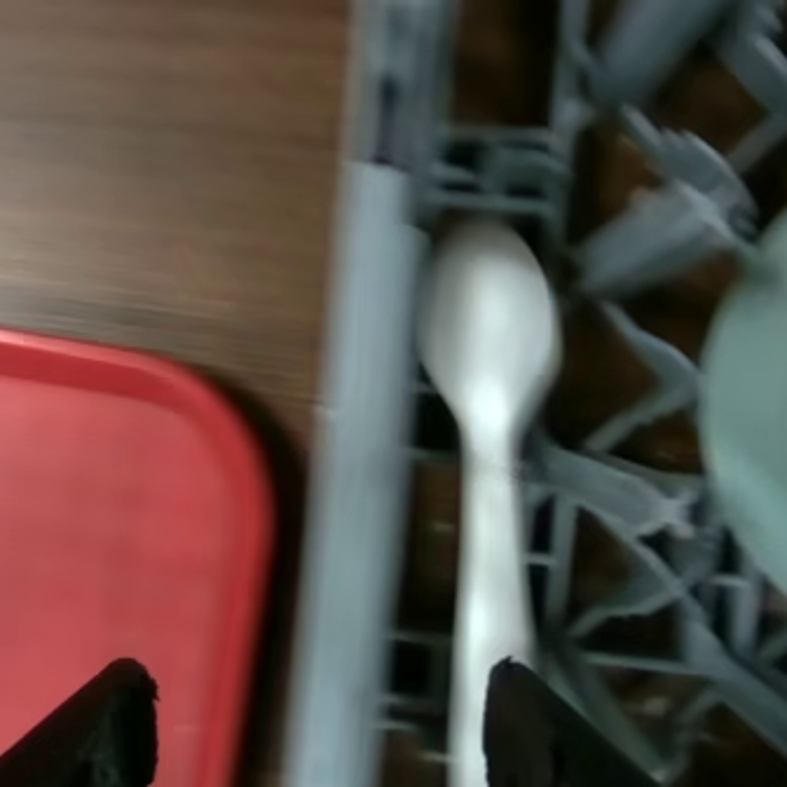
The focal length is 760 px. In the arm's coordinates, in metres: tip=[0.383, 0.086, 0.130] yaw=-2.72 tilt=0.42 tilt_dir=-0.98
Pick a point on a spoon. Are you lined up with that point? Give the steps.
Spoon: pixel (488, 329)
Going straight down, the gripper lands at: (334, 608)
Gap right in the image ≈ 0.036 m
Gap up in the image ≈ 0.057 m
Image right, in the arm's axes = (cos(yaw), sin(yaw)) = (cos(-2.72), sin(-2.72)) = (-0.912, -0.409)
Image up, in the arm's axes = (-sin(yaw), cos(yaw)) = (0.409, -0.912)
Move = gap right × image right + gap up × image up = 0.036 × (-0.912, -0.409) + 0.057 × (0.409, -0.912) = (-0.010, -0.067) m
Target = tip + move = (0.383, 0.086) + (-0.010, -0.067) = (0.373, 0.019) m
Length of the move = √((-0.010)² + (-0.067)²) = 0.068 m
Lined up (within 0.02 m)? 0.068 ≥ 0.02, so no
